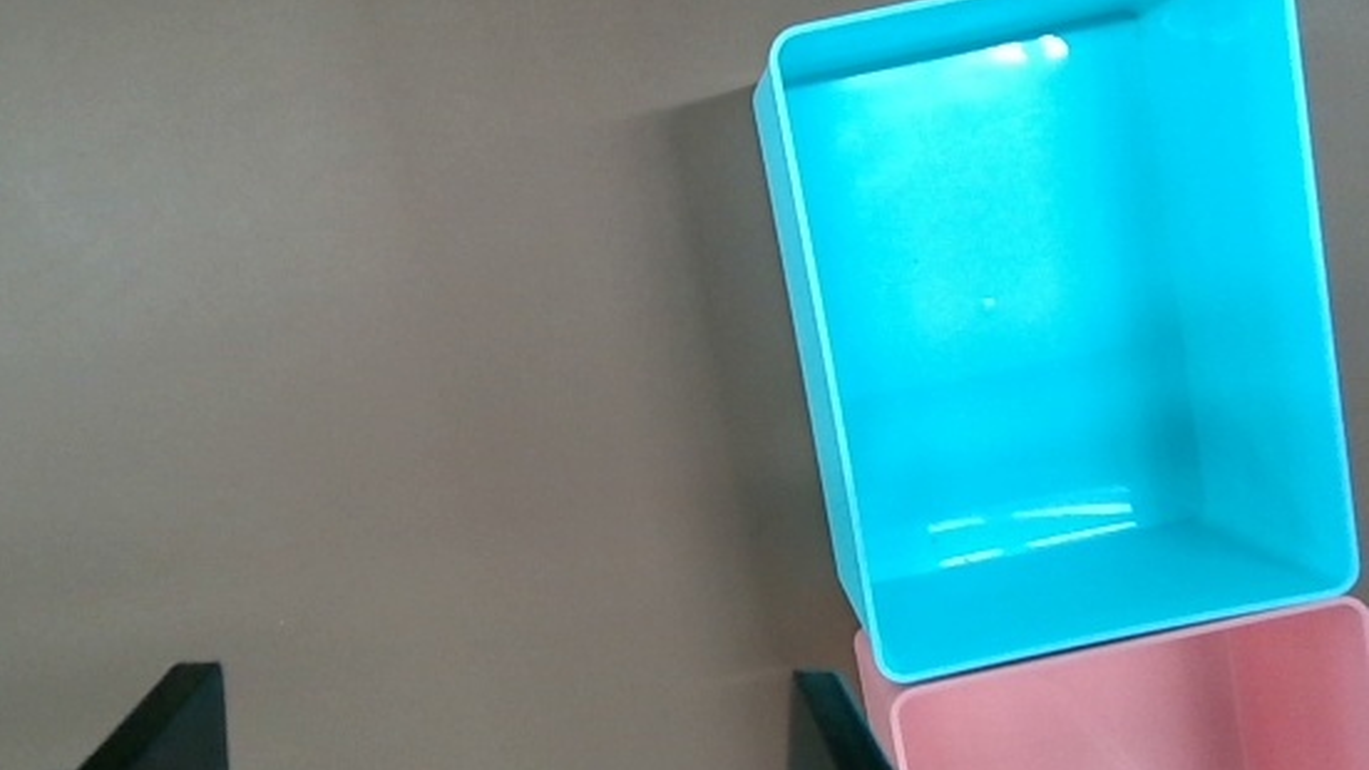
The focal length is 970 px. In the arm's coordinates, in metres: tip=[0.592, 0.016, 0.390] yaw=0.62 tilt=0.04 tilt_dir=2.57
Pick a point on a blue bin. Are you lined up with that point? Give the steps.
Blue bin: pixel (811, 341)
Spot straight below the gripper: (565, 391)
Gap right in the picture: about 0.128 m
Gap up in the picture: about 0.033 m
Picture right, in the arm's axes = (cos(yaw), sin(yaw)) = (cos(0.62), sin(0.62)) = (0.814, 0.581)
Picture up, in the arm's axes = (-sin(yaw), cos(yaw)) = (-0.581, 0.814)
Move = gap right * picture right + gap up * picture up = 0.128 * (0.814, 0.581) + 0.033 * (-0.581, 0.814) = (0.085, 0.101) m
Goal = tip + move = (0.592, 0.016) + (0.085, 0.101) = (0.677, 0.117) m
Distance to move = sqrt(0.085^2 + 0.101^2) = 0.132 m
Lined up (within 0.02 m)? 0.132 >= 0.02, so no
